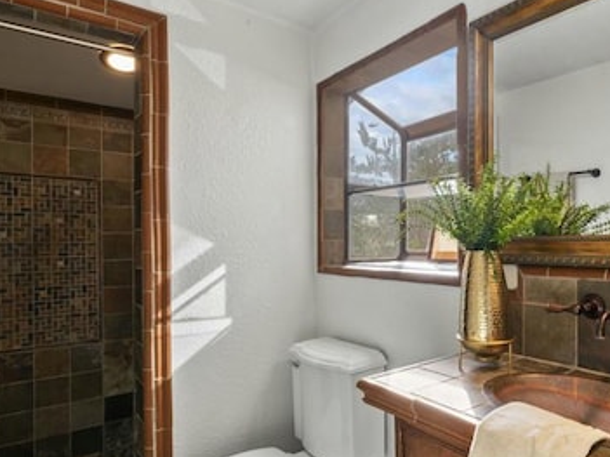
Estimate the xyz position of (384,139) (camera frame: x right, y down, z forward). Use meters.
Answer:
(0.38, -0.40, 2.00)

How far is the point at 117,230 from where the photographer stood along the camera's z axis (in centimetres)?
304

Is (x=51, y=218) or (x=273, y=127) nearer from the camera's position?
(x=273, y=127)

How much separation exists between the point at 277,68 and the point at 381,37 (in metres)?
0.55

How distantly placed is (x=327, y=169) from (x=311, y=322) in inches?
29.0

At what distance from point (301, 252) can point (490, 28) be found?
1279 millimetres

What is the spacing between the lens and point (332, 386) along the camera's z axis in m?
1.68

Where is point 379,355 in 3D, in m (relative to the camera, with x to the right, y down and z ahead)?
(0.30, 0.49, 1.67)

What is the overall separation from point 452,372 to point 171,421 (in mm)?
1230

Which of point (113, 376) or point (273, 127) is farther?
point (113, 376)

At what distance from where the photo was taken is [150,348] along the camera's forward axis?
1.82 metres

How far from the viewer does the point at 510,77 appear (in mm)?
1226

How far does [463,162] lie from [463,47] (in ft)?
1.22

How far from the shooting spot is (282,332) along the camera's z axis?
2.09 m

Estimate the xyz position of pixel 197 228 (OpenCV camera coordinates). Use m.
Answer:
(-0.41, 0.00, 1.92)

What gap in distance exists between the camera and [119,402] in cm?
301

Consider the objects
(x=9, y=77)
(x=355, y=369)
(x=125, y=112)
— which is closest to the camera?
(x=355, y=369)

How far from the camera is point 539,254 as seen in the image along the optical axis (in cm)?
111

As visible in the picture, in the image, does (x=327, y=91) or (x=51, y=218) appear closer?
(x=327, y=91)

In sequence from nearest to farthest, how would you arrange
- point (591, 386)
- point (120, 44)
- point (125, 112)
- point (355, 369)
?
point (591, 386) < point (355, 369) < point (120, 44) < point (125, 112)

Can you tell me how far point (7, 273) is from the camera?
108 inches

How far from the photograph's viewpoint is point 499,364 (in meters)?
1.09

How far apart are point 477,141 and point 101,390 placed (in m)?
2.72
